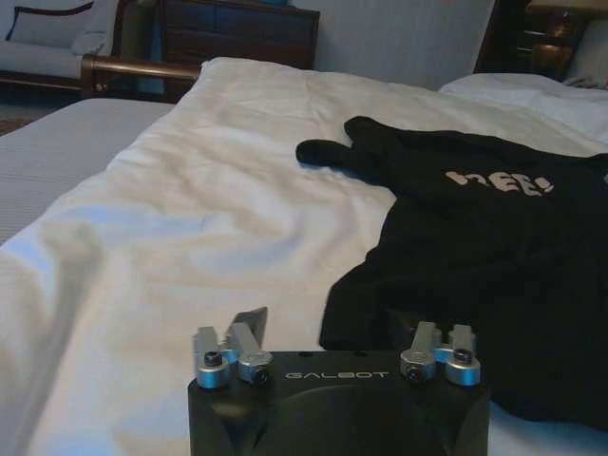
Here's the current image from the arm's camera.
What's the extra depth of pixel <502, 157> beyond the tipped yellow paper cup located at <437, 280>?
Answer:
can't see any tipped yellow paper cup
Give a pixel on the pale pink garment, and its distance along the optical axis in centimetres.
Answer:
can't see any pale pink garment
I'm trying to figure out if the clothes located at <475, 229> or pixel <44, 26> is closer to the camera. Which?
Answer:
the clothes located at <475, 229>
